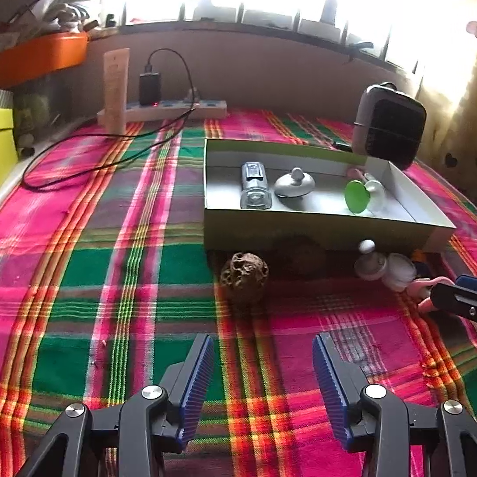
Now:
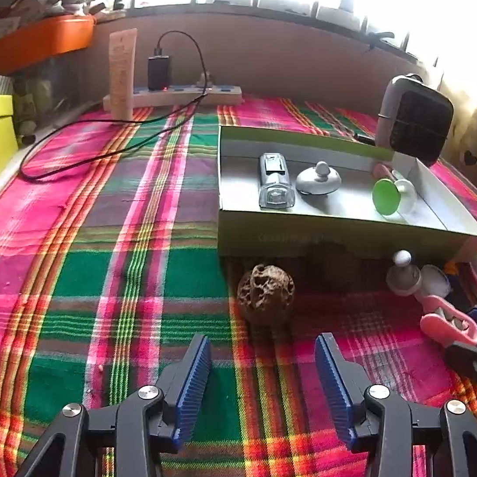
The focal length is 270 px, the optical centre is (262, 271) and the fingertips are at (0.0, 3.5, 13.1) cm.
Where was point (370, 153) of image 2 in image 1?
[344, 159]
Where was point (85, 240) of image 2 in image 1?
[88, 240]
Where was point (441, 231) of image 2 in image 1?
[406, 223]
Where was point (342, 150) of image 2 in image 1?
[318, 157]
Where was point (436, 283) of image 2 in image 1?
[402, 269]
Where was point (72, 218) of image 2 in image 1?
[75, 221]
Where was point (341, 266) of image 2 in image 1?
[313, 256]
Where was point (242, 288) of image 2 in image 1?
[224, 272]
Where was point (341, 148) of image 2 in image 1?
[317, 155]
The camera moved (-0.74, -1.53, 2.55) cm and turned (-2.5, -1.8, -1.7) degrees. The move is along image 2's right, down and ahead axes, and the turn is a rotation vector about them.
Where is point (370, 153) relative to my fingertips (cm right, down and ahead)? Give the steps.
Same point in image 1: (344, 159)
Lens distortion: too large to triangulate
Depth by eye ~ 26.9 cm
Right of the camera ~ 12.3 cm
Down from the camera ~ -13.3 cm
From the fingertips = (right, down, depth) - fingertips = (12.3, -13.3, 26.9) - (0.0, 3.5, 13.1) = (12.3, -16.8, 13.8) cm
Between the fingers? no
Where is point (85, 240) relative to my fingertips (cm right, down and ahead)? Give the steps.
Same point in image 1: (88, 240)
Lens distortion: too large to triangulate
Depth by eye ~ 15.9 cm
Right of the camera ~ -12.4 cm
Down from the camera ~ -2.1 cm
From the fingertips = (right, down, depth) - fingertips = (-12.4, -2.1, 15.9) - (0.0, 3.5, 13.1) = (-12.4, -5.6, 2.8) cm
Between the fingers? no
